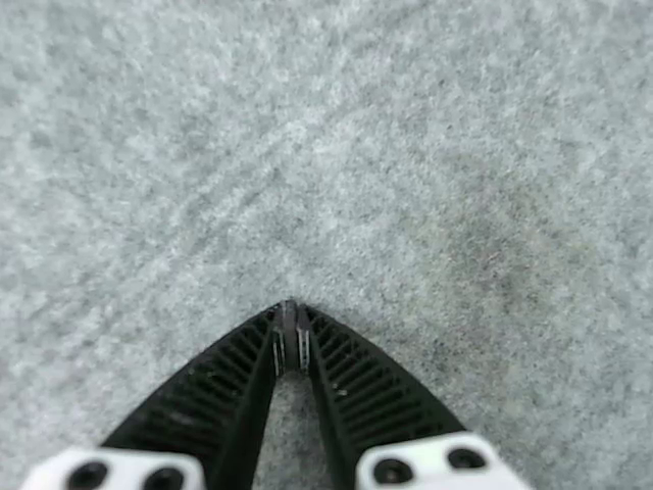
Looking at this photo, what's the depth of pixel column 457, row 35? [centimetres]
Around 13.8 cm
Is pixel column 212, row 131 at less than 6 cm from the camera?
No
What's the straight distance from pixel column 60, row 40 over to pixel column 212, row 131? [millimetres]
Around 48 mm
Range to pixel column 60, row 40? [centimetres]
Around 13.0 cm
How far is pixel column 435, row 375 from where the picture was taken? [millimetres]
Around 144 mm
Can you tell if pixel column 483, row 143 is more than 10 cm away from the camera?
Yes
